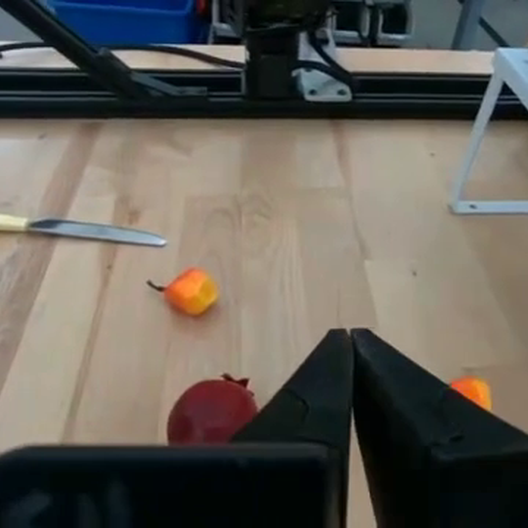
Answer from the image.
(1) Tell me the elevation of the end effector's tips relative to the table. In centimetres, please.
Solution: To bring its tips level with the table, the hand must descend 17.0 cm.
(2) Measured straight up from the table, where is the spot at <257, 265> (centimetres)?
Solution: Measured up from the table, the spot at <257, 265> is at 0.0 cm.
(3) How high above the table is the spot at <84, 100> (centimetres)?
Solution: The spot at <84, 100> is 1.7 cm above the table.
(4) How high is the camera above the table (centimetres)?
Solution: The lens's height over the table is 26.2 cm.
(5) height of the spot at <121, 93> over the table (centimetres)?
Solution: Relative to the table, the height of the spot at <121, 93> is 2.5 cm.
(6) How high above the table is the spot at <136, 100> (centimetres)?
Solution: The spot at <136, 100> is 1.8 cm above the table.
